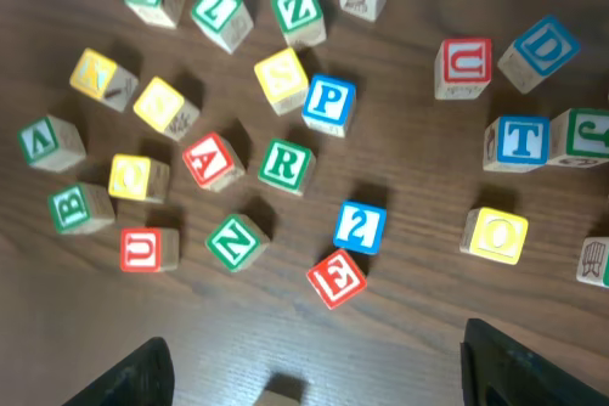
<question>To shift a digital zoom from framing the yellow block at pixel (280, 73) to framing the cube at pixel (545, 48), which horizontal direction must the view pan in the image, left or right?</question>
<answer>Right.</answer>
<question>If the yellow block at pixel (280, 73) were exchanged with the cube at pixel (545, 48), would the yellow block at pixel (280, 73) have to travel leftward in the camera's view?</question>
<answer>No.</answer>
